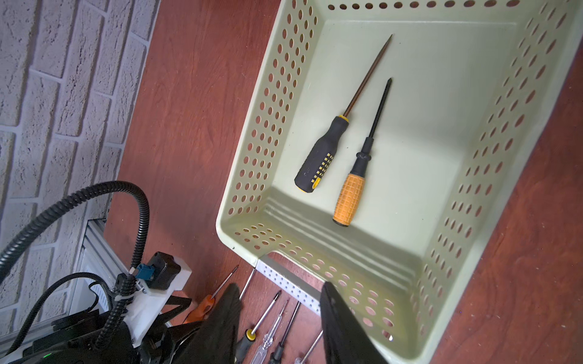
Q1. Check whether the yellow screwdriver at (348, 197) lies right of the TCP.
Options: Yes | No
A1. Yes

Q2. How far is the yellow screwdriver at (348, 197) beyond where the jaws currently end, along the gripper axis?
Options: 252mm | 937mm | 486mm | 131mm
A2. 131mm

